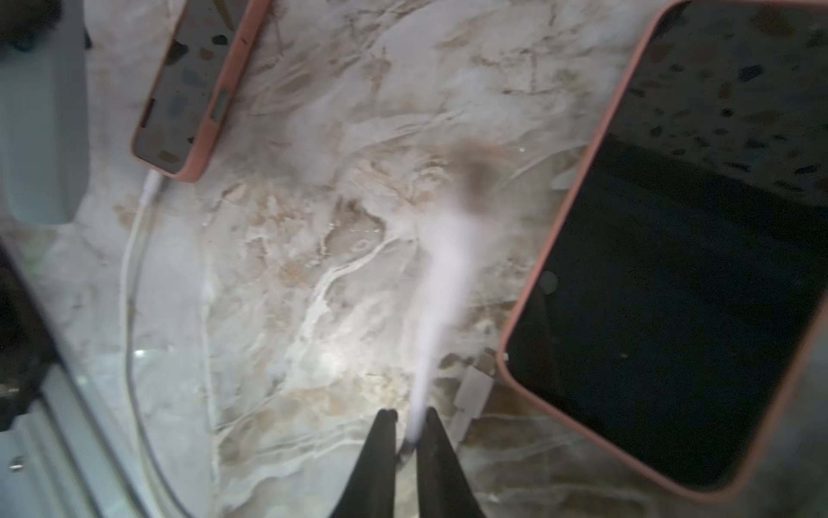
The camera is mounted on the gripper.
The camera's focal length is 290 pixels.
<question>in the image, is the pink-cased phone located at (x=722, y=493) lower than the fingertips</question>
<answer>Yes.</answer>
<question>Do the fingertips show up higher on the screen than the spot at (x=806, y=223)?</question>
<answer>No.</answer>
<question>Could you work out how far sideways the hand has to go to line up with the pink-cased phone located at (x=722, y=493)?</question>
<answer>Roughly 9.0 cm to the right.</answer>
